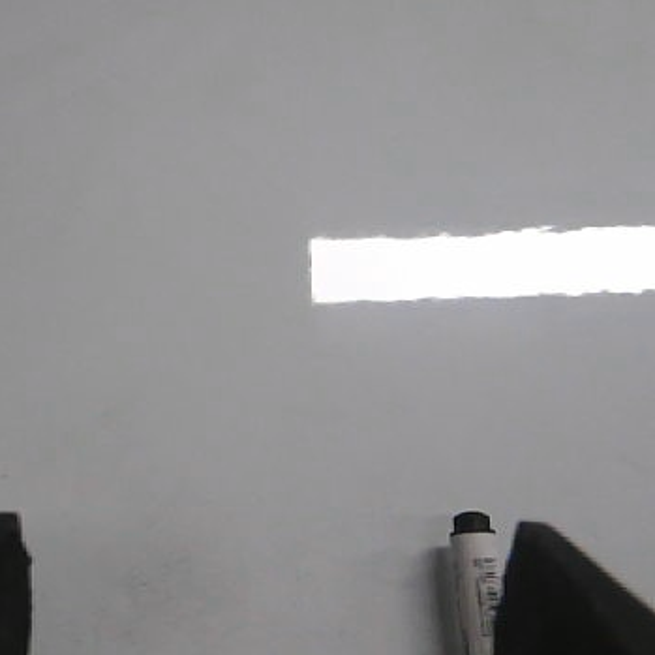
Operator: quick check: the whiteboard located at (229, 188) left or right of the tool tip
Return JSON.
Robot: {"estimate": "left"}
